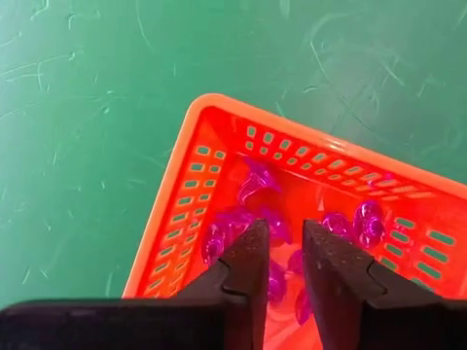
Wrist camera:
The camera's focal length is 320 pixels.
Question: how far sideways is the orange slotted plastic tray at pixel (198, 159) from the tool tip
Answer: Left: 0.032 m

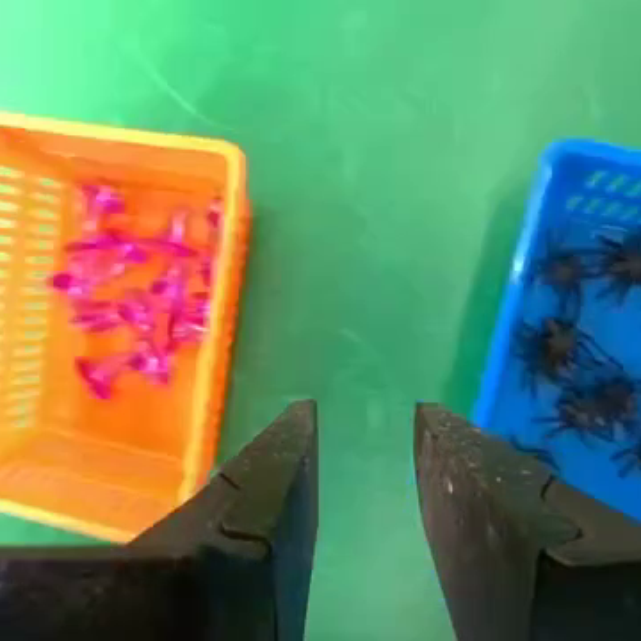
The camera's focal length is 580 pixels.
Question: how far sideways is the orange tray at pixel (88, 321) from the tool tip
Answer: Left: 0.116 m

